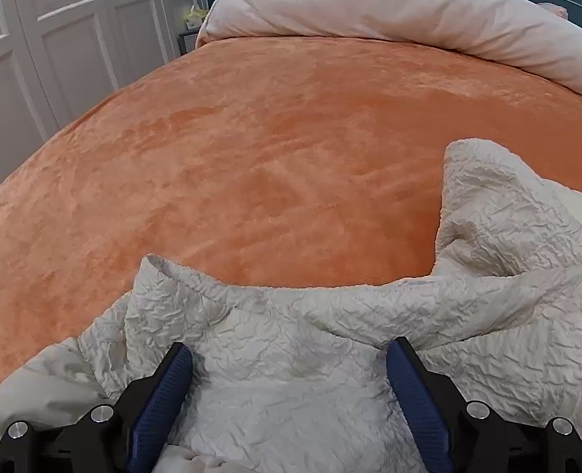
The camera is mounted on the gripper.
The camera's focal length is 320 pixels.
[request] Straight-line distance, point [447, 107] to point [503, 324]? (Unit: millimeters) Answer in a sentence.
[reply] The Euclidean distance from point [447, 107] to point [503, 324] measures 277 mm.
[request] Is the separation between point [460, 292] and the camera under 59 mm? Return a boolean.
[reply] False
[request] Range to point [503, 324]? (Unit: millimeters) Answer in a sentence.
[reply] The estimated depth of point [503, 324] from the camera is 97 mm.
[request] Is point [212, 440] out past 200 mm from the camera? Return a boolean.
[reply] False
[request] How far would I have to move to get from point [171, 397] to point [279, 254] in a straight line? (Unit: millimeters) Answer in a sentence.
[reply] The estimated distance from point [279, 254] to point [171, 397] is 90 mm.
